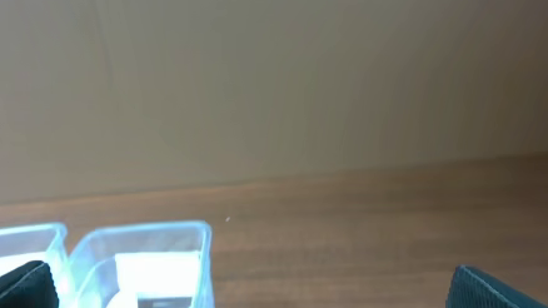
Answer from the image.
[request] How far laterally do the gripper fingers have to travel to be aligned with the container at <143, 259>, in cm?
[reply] 11.5 cm left
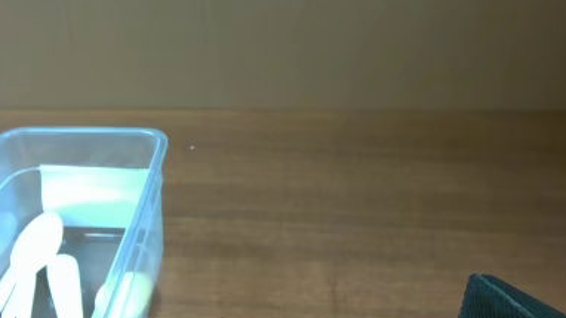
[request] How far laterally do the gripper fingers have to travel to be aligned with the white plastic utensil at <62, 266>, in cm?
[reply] 12.1 cm left
